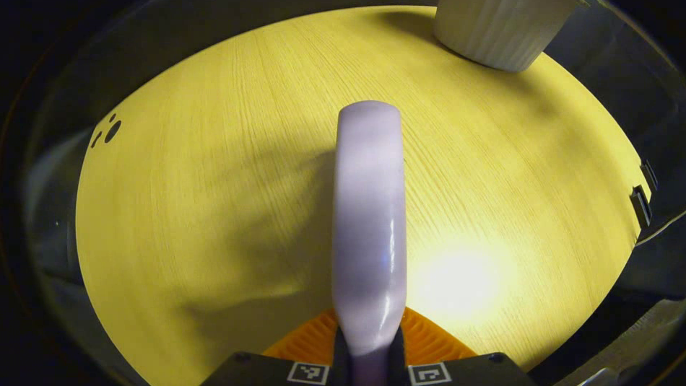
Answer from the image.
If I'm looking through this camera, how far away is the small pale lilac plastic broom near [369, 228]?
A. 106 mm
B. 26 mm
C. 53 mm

A

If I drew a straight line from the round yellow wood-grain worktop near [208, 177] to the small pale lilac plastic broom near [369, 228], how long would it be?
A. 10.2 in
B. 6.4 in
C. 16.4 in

B

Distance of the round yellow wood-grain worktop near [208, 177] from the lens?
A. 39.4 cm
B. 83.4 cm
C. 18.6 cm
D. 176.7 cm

C

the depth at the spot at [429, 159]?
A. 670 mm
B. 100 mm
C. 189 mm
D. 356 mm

C

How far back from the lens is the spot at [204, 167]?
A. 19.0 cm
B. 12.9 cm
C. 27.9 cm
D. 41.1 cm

A

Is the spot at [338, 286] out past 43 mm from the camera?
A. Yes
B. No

A

